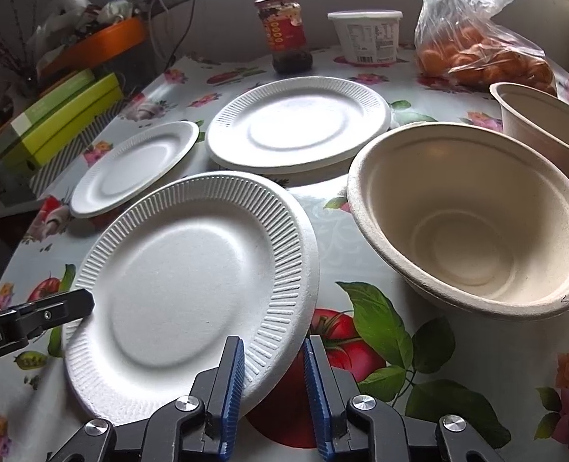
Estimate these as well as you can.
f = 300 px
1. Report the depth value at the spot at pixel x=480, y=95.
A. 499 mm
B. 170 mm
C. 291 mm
C
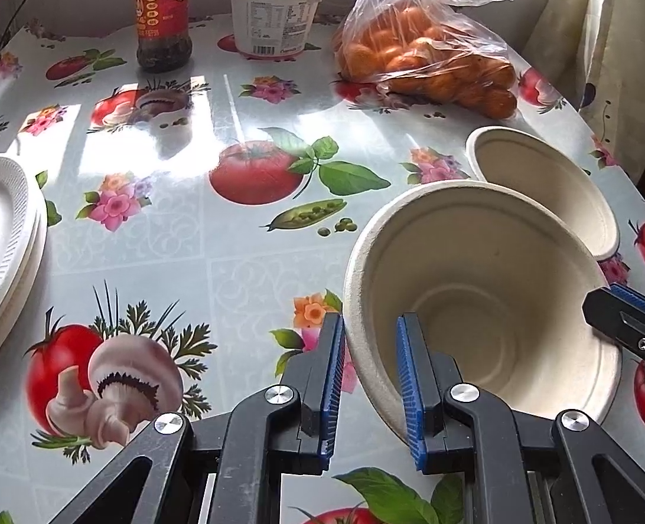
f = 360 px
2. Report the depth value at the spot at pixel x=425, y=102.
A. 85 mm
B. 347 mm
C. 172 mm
B
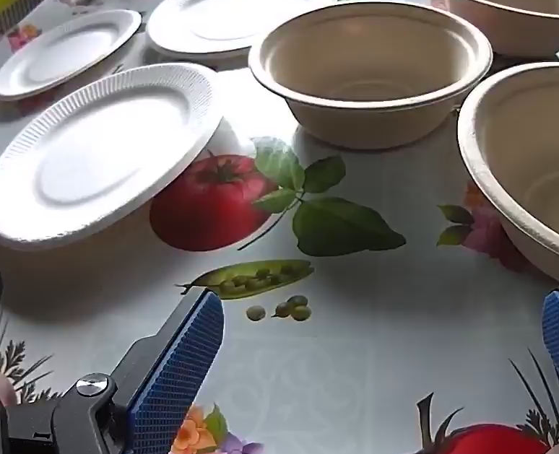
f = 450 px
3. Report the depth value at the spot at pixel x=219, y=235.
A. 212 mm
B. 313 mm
A
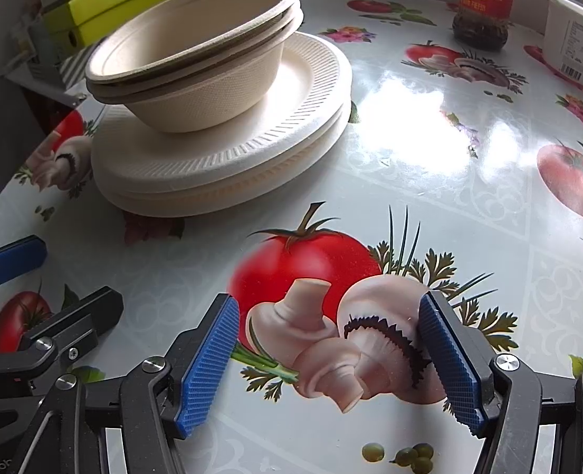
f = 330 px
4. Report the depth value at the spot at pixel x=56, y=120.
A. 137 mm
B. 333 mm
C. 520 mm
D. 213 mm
B
